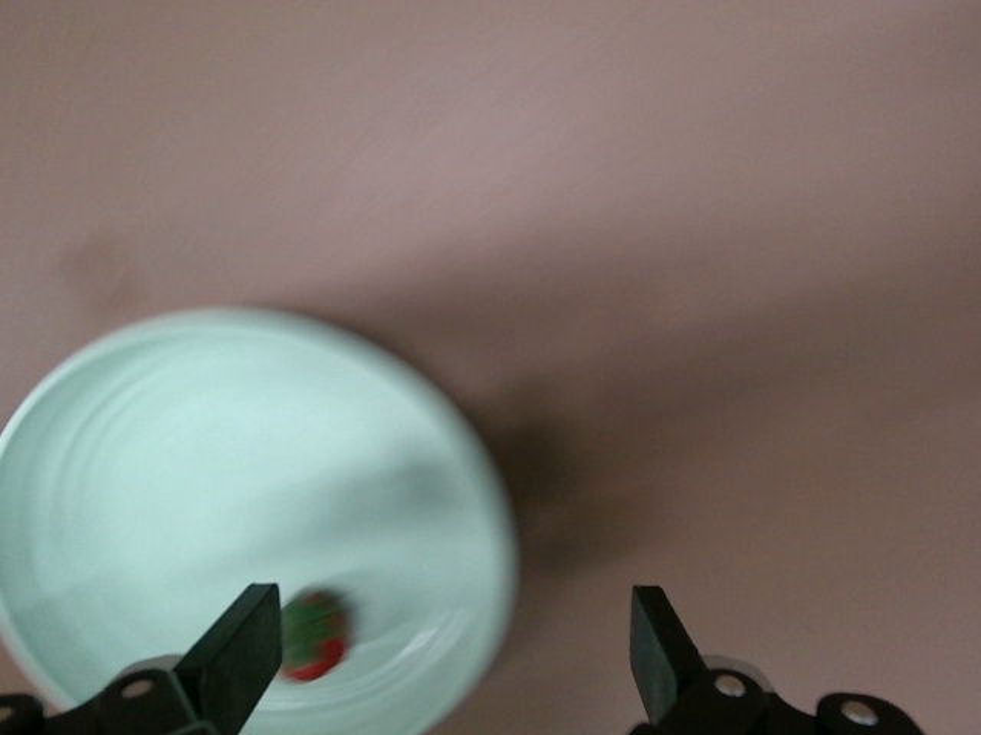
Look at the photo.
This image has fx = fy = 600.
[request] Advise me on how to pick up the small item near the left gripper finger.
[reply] Close the fingers gently around its sides and lift it slowly, in case it is soft.
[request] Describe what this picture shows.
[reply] A pale green plate holding a small red and green object sits on a plain pinkish-brown surface, with two black gripper fingers at the bottom of the view.
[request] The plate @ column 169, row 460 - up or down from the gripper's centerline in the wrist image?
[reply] up
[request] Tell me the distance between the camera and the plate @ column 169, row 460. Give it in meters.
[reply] 0.234
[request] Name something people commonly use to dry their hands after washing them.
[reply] A towel
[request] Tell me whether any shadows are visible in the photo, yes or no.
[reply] Yes, there are dark shadows across the surface.
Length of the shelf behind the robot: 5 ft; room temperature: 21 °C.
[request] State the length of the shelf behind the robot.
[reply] The shelf behind the robot is 5 ft long.
